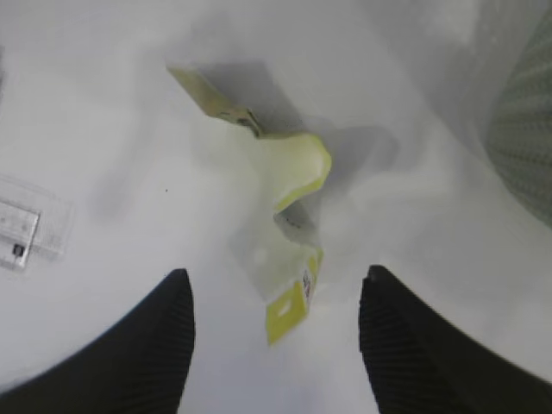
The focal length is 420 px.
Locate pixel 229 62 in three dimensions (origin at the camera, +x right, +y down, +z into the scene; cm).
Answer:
(-2.1, -5.6, 18.6)

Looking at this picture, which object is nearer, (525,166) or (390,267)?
(525,166)

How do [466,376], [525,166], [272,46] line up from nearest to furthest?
[466,376] < [525,166] < [272,46]

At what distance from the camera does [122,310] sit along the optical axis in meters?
0.20

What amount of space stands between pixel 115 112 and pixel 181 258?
2.86 inches

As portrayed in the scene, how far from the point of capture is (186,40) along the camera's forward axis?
0.19 meters

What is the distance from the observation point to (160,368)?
3.56 inches

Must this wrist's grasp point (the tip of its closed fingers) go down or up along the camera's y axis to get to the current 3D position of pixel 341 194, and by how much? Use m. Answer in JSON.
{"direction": "up", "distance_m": 0.023}

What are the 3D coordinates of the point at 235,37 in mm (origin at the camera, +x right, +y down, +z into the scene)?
(-18, -66, 185)

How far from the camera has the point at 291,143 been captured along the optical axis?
0.16 meters

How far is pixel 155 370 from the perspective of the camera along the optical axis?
0.286ft

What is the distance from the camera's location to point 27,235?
0.20 metres

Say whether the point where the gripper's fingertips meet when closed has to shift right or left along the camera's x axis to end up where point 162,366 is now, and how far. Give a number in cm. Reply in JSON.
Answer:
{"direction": "left", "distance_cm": 2.4}

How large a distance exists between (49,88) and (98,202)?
0.181 ft

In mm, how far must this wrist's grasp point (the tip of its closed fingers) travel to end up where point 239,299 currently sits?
83

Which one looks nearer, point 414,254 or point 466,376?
point 466,376

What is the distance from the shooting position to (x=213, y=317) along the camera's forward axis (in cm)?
20.0

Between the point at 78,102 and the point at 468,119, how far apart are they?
0.17 m

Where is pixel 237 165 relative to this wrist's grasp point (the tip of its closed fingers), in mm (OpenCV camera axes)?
(-17, -37, 70)

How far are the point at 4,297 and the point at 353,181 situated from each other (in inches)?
6.87

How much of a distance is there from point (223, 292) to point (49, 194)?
0.303 feet

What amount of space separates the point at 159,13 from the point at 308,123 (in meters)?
0.08

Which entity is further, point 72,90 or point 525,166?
point 72,90

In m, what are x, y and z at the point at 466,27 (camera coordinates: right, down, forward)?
(0.079, -0.068, 0.178)

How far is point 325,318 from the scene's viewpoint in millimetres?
197

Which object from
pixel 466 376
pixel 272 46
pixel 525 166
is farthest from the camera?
pixel 272 46

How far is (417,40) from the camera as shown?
180mm
